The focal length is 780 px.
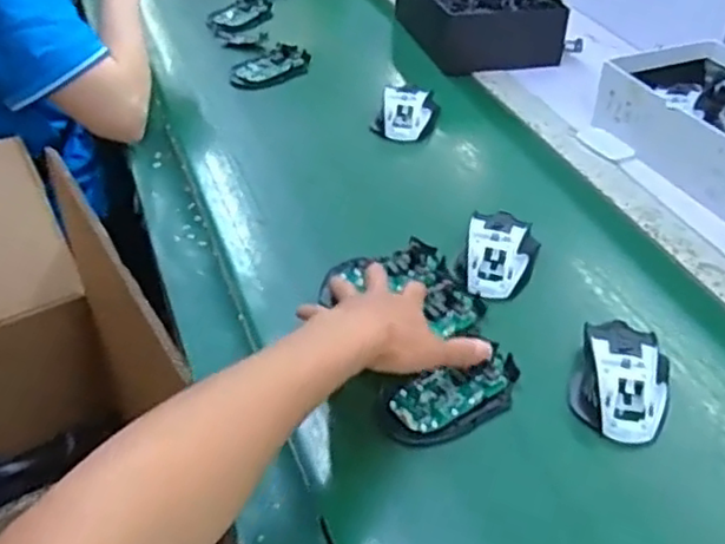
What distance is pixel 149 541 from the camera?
0.35 m

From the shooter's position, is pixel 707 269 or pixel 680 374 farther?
pixel 707 269

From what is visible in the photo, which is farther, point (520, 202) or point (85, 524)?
point (520, 202)

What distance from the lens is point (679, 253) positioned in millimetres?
739

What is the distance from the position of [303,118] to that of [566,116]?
0.33 metres

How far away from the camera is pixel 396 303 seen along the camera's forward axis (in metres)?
0.59

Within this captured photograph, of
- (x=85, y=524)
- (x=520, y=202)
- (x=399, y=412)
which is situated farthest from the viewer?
(x=520, y=202)

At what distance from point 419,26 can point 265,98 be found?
0.910 feet

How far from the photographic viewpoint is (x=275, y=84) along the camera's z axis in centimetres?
100.9

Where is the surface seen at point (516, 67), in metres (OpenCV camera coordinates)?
(0.217, -0.287, 1.068)

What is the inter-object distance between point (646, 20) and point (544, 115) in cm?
65.7

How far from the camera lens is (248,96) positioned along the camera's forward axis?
995 mm

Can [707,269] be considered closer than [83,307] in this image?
Yes

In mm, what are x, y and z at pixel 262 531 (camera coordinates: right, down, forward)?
(-61, 163, 519)

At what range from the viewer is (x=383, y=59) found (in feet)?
3.47

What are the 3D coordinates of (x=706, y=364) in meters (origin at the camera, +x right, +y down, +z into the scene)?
(0.282, 0.076, 0.617)

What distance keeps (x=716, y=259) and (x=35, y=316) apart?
68.4 centimetres

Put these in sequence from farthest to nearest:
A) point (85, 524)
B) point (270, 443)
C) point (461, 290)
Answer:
point (461, 290) → point (270, 443) → point (85, 524)

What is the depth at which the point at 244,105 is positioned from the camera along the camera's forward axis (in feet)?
3.21

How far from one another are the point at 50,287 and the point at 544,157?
54.7cm

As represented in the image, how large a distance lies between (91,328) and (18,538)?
567mm

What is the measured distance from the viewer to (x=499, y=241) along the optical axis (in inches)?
27.83

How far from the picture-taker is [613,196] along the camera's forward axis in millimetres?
819
